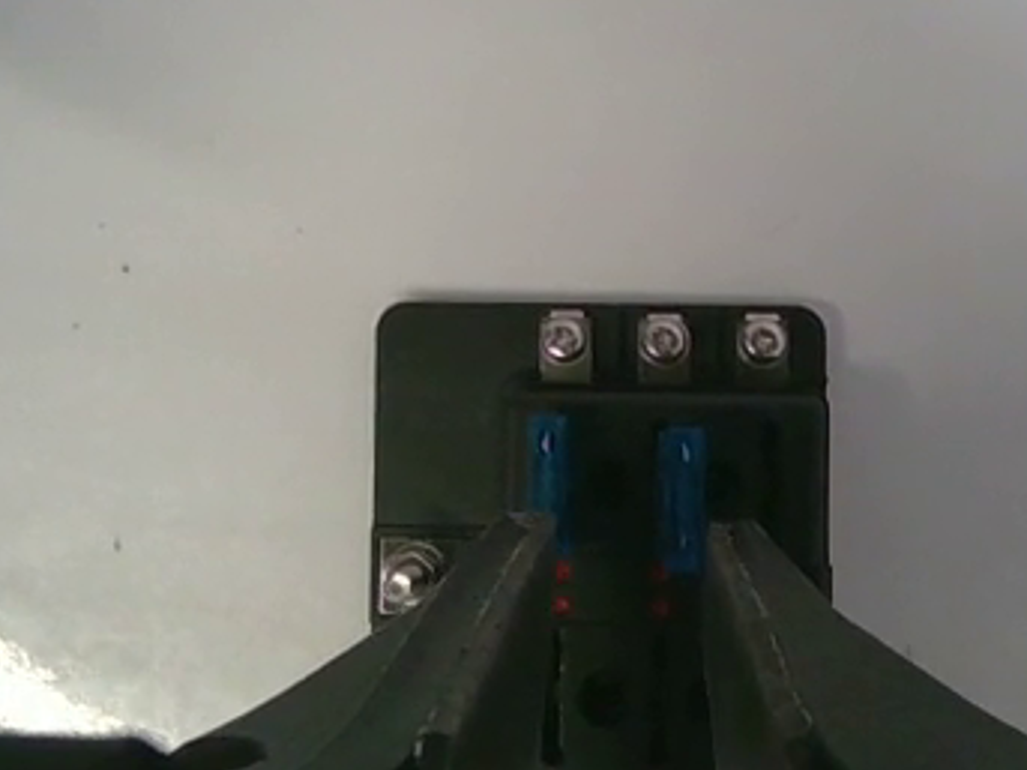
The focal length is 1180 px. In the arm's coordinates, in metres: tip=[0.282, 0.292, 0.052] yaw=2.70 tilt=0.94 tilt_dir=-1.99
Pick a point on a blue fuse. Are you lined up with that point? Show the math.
Blue fuse: pixel (684, 444)
Going straight down, the gripper lands at: (613, 535)
Error right in the image ≈ 0.010 m
Error up in the image ≈ 0.012 m
Image right, in the arm's axes = (cos(yaw), sin(yaw)) = (cos(2.70), sin(2.70)) = (-0.904, 0.427)
Image up, in the arm's axes = (-sin(yaw), cos(yaw)) = (-0.427, -0.904)
Move = error right × image right + error up × image up = 0.010 × (-0.904, 0.427) + 0.012 × (-0.427, -0.904) = (-0.014, -0.007) m
Target = tip + move = (0.282, 0.292) + (-0.014, -0.007) = (0.268, 0.285) m
Length of the move = √((-0.014)² + (-0.007)²) = 0.016 m
Lined up (within 0.02 m)? 0.016 < 0.02, so yes
